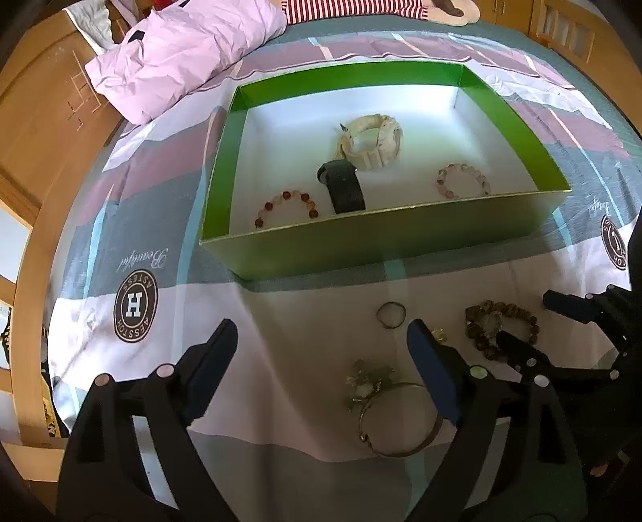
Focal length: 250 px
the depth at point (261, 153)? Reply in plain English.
261 mm.
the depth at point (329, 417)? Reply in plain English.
147 mm.
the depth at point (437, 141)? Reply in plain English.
236 mm.
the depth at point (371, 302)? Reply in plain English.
178 mm.
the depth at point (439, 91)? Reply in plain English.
236 mm.
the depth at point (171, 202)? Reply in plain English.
257 mm.
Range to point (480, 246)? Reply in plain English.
It's 181 mm away.
